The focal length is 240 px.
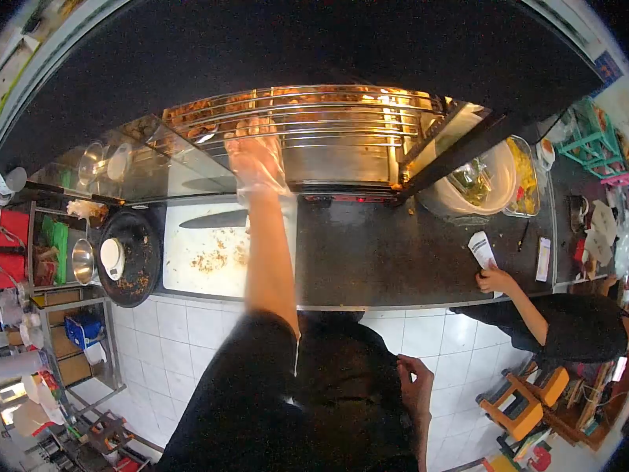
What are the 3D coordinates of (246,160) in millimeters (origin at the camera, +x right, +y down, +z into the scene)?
(-117, -132, 394)

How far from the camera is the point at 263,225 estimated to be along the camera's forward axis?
0.38m

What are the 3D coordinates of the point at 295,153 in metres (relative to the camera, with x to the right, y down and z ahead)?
(-0.047, -0.210, 0.591)

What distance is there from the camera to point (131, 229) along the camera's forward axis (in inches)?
26.76

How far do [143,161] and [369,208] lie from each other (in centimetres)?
74.8

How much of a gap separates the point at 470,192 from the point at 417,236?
202 millimetres

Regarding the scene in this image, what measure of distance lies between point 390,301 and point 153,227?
0.80 meters

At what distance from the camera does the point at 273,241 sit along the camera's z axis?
37.2cm

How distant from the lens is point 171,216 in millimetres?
688

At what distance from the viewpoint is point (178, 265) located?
67.8 centimetres

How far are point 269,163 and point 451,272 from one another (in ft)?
1.96

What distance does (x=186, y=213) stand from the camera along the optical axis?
2.247 feet

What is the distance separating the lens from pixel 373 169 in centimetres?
55.6

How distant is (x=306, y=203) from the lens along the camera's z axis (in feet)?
2.22

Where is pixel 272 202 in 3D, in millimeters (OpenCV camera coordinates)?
(-69, -54, 389)

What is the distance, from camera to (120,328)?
146.5cm

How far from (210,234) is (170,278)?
0.21m

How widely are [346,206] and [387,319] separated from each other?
0.99 meters
